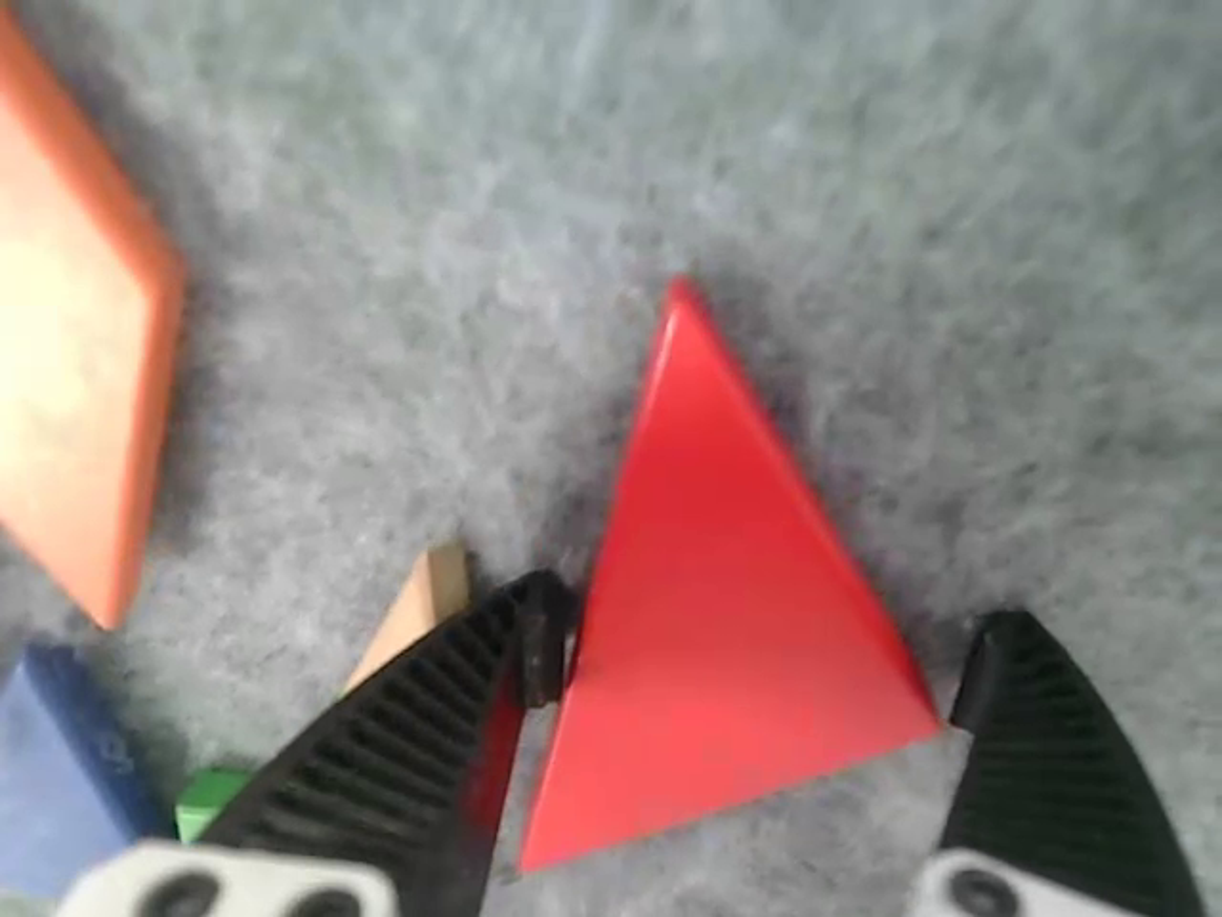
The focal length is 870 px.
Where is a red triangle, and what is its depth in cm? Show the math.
Location: (745, 669)
Edge pixels: (597, 572), (907, 653)
Size in pixels = √((907 - 597)² + (653 - 572)²) = 320 px
True size ≈ 4.0 cm
Distance from the camera = focal length × true size / size in pixels = 870 × 4.0 / 320 = 10.9 cm
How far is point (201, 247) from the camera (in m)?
0.095
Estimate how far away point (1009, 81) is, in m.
0.080
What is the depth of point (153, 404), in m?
0.098
